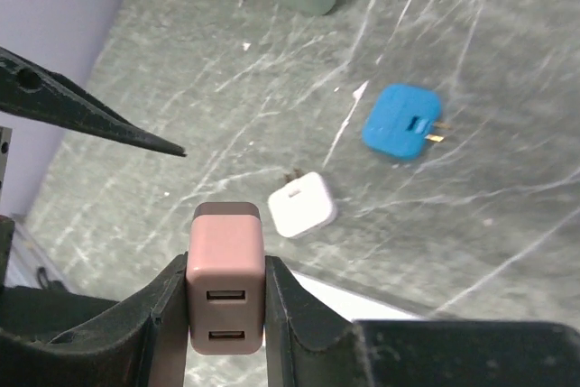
**Give your best guess for how wide the blue two-pin plug is. Use a full sentence.**
The breadth of the blue two-pin plug is about 5.8 centimetres.

**To pick up the white adapter at [301, 205], how wide is it across? Use a full sentence.**
Edge to edge, the white adapter at [301, 205] spans 6.6 centimetres.

**what is distance of the blue two-pin plug to the camera
Use a full sentence.**
The distance from the camera to the blue two-pin plug is 36.3 centimetres.

**So how far away from us is the brown USB adapter at [226, 252] in this picture? Use a full sentence.**
The brown USB adapter at [226, 252] is at a depth of 12.8 centimetres.

**What is the distance between the camera and the white adapter at [301, 205]? Use a full sentence.**
From the viewpoint of this photo, the white adapter at [301, 205] is 40.4 centimetres away.

